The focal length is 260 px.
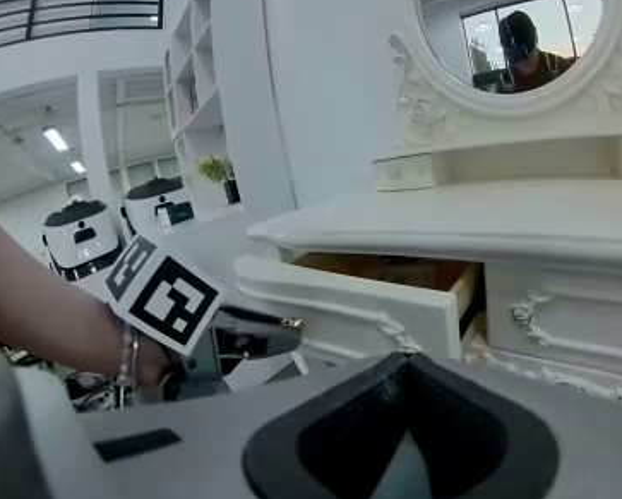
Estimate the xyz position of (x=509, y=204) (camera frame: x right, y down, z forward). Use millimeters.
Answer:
(250, -56, 259)

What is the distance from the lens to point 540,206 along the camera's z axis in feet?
0.72

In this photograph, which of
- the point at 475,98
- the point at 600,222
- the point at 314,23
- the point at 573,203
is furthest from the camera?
the point at 314,23

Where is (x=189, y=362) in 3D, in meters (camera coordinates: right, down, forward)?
(-0.104, 0.091, 0.215)

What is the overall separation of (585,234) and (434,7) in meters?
0.71

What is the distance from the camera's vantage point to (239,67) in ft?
3.29

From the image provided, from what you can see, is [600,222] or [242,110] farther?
[242,110]

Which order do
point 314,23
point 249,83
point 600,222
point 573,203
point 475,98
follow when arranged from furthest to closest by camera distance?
point 249,83 → point 314,23 → point 475,98 → point 573,203 → point 600,222

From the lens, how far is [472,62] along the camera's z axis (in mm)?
439

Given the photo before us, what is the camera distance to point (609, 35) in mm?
160

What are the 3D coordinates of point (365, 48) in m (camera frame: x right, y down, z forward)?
(0.125, -0.618, 0.658)

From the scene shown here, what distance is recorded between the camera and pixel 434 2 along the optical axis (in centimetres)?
44.3

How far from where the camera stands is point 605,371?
5.31 inches

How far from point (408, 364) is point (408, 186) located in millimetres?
528

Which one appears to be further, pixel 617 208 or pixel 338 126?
pixel 338 126

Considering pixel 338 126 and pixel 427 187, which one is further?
pixel 338 126

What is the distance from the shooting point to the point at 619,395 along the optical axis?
119 millimetres

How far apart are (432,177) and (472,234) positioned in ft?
1.15

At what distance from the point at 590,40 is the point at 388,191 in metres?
0.58

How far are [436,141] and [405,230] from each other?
1.439 feet

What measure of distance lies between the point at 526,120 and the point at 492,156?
112 mm

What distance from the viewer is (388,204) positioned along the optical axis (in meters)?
0.45

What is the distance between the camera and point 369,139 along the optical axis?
0.78m
